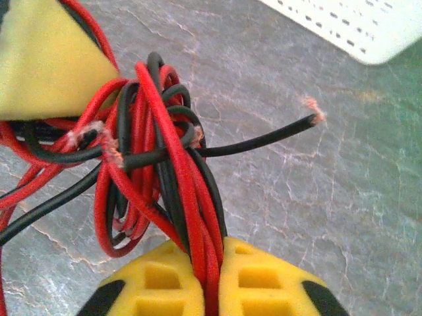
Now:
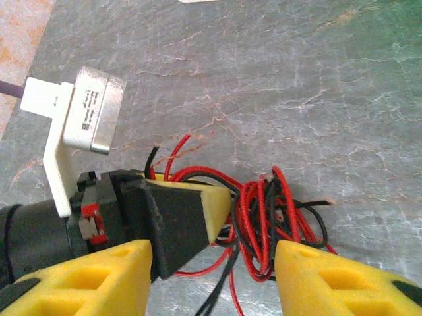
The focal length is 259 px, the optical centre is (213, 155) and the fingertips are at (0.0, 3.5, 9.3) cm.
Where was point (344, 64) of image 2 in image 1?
[349, 139]
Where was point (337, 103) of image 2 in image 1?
[326, 175]
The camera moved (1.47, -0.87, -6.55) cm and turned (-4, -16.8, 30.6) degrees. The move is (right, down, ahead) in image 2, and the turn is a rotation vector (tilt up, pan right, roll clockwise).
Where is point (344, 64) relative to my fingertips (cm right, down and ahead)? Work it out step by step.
Same point in image 1: (349, 139)
Lens distortion: small
Without the rotation = (349, 139) rotated by (4, 16.8, -30.6) degrees = (425, 9)
Parallax in x = 425 − 344 = 81 px
Pixels from centre = 425 − 213 = 212 px
Depth = (focal length × move right − pixels from centre × move ahead) ÷ parallax = (259 × 1.47 − 212 × (-6.55)) ÷ 81 = (380.73 − (-1388.6)) ÷ 81 = 1769.33 ÷ 81 = 21.8 cm
Right of the camera ≈ 11.1 cm
Down from the camera ≈ -7.9 cm
From the fingertips = (right, down, depth) − fingertips = (11.1, -7.9, 21.8) − (0.0, 3.5, 9.3) = (11.1, -11.4, 12.5) cm
Would closing now pinch that exact spot? no
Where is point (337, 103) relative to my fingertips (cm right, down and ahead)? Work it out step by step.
Same point in image 1: (326, 175)
Lens distortion: small
Without the rotation = (326, 175) rotated by (4, 16.8, -30.6) degrees = (418, 64)
Parallax in x = 418 − 337 = 81 px
Pixels from centre = 418 − 213 = 205 px
Depth = (focal length × move right − pixels from centre × move ahead) ÷ parallax = (259 × 1.47 − 205 × (-6.55)) ÷ 81 = (380.73 − (-1342.75)) ÷ 81 = 1723.48 ÷ 81 = 21.3 cm
Right of the camera ≈ 10.3 cm
Down from the camera ≈ -4.4 cm
From the fingertips = (right, down, depth) − fingertips = (10.3, -4.4, 21.3) − (0.0, 3.5, 9.3) = (10.3, -7.9, 12.0) cm
Would closing now pinch that exact spot? no
